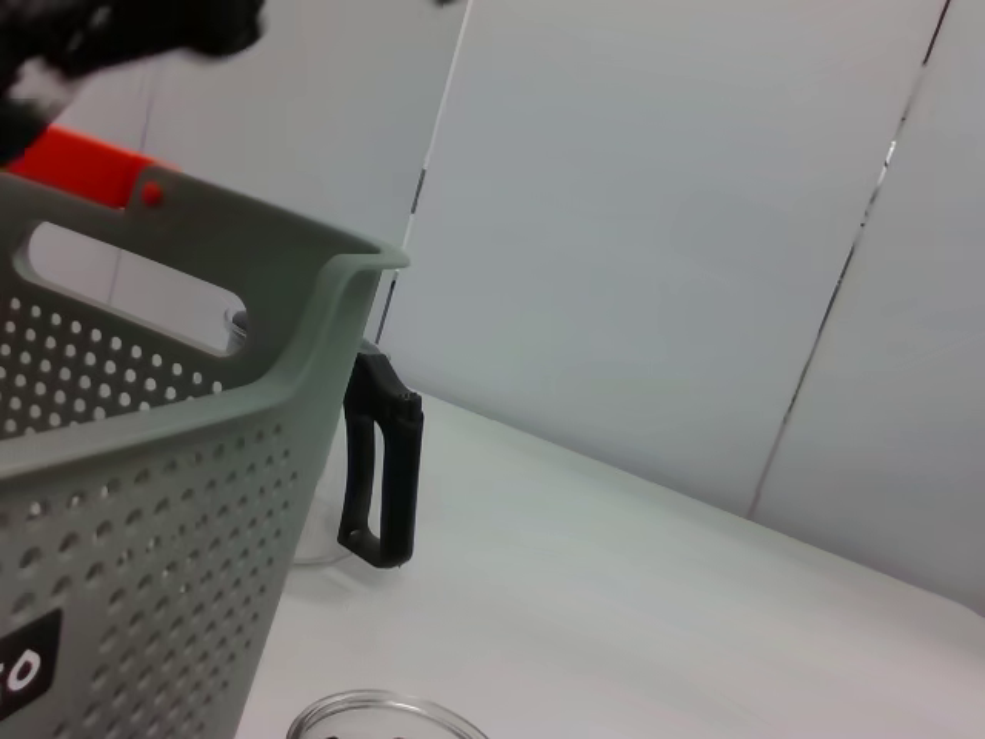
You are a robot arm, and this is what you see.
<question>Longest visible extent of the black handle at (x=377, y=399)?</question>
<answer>Taking its longest dimension, the black handle at (x=377, y=399) measures about 10.9 centimeters.</answer>
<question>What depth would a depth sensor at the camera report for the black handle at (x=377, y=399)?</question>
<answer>In camera coordinates, the black handle at (x=377, y=399) has a depth of 47.4 centimeters.</answer>
